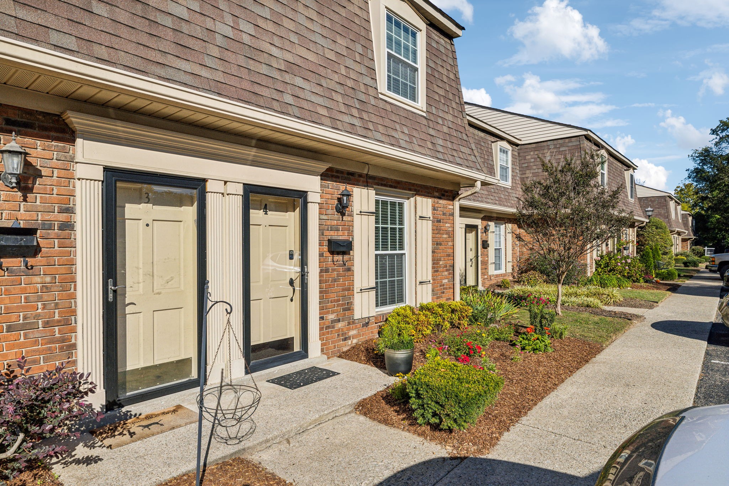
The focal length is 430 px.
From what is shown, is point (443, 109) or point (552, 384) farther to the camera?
point (443, 109)

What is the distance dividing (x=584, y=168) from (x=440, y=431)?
7.10 meters

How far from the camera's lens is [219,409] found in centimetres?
419

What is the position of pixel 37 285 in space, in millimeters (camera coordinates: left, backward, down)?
(2771, -3660, 356)

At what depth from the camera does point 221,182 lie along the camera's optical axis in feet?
16.2

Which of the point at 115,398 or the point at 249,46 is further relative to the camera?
the point at 249,46

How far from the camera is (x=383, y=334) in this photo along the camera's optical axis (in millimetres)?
6121

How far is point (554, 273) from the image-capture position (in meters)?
14.0

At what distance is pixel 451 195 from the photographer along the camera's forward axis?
888 cm

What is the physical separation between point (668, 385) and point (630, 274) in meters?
13.4

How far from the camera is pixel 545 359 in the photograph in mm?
6453

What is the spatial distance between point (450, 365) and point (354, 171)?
3.42m

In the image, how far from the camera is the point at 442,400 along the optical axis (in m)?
3.88

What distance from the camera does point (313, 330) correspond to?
5.98 metres

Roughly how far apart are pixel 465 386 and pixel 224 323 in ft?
8.99

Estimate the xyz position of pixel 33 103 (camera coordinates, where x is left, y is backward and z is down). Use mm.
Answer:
(2796, -3648, -1176)

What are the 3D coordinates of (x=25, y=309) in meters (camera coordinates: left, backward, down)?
(2.83, -3.60, 0.56)

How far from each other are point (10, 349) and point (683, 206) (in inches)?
2609

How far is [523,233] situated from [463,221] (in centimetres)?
428

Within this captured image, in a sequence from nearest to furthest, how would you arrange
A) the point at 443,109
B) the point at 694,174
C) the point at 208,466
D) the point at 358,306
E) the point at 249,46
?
the point at 208,466 < the point at 249,46 < the point at 358,306 < the point at 443,109 < the point at 694,174

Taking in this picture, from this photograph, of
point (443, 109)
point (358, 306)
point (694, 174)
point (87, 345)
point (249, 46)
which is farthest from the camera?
point (694, 174)

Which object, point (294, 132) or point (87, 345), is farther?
point (294, 132)

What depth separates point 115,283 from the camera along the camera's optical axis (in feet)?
13.5
